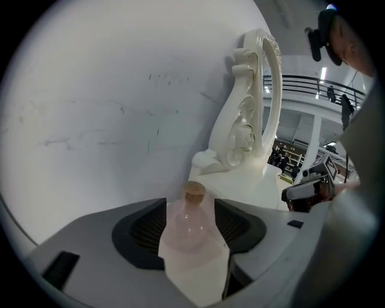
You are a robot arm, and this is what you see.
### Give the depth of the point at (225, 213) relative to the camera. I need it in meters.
Estimated at 0.071 meters.

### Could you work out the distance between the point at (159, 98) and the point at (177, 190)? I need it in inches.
The distance is about 8.2 inches.

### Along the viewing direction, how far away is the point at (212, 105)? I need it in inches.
It's roughly 7.8 inches from the lens.

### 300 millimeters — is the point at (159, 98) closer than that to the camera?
yes

